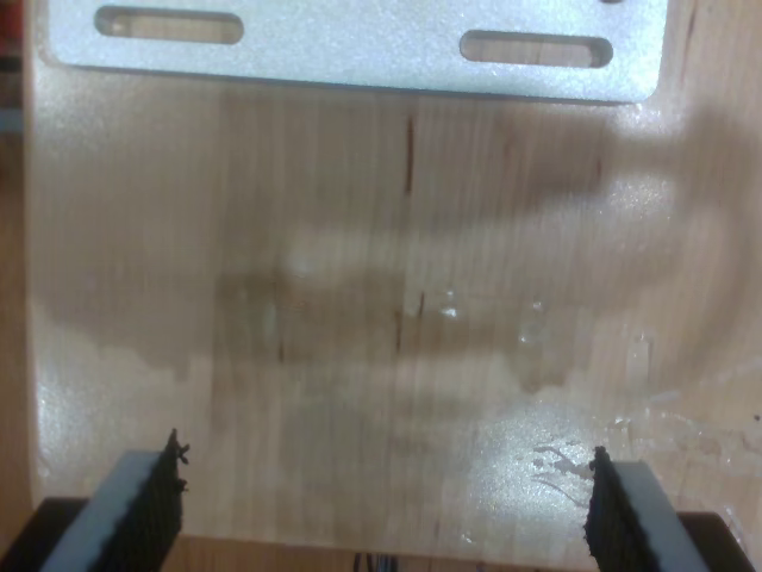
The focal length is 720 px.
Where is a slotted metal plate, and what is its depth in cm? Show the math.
Location: (358, 49)
Endpoints: (48, 51), (661, 51)
Span in pixels = 661 - 48 = 613 px
Physical span: about 13.9 cm
Distance = focal length * physical span / span in pixels = 720 * 13.9 / 613 = 16.3 cm
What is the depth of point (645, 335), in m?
0.18
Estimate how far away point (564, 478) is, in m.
0.19
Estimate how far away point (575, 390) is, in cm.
18.6
